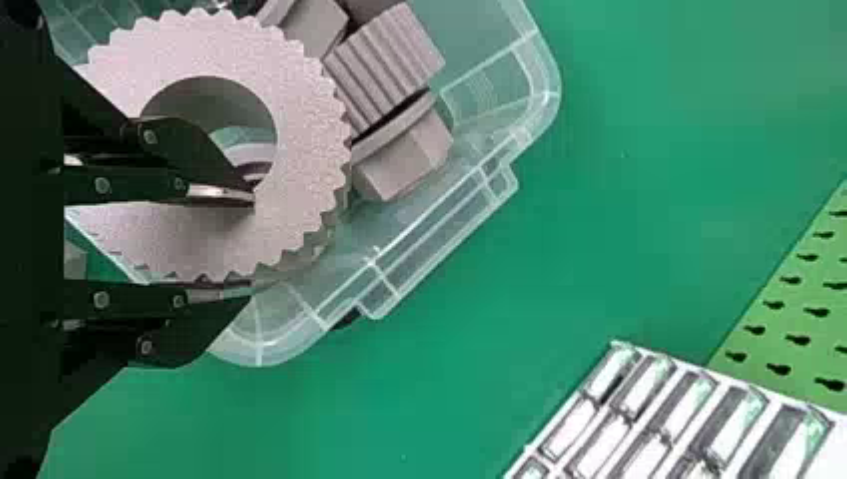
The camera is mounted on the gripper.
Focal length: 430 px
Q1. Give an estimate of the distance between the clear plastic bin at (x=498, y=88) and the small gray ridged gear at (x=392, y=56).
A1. approx. 9.3 cm

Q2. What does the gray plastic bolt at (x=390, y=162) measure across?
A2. approx. 4.5 cm

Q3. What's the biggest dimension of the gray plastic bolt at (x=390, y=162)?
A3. approx. 8.0 cm

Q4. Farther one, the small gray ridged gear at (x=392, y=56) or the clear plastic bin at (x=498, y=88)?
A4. the clear plastic bin

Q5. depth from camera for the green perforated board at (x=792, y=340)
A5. approx. 54.5 cm

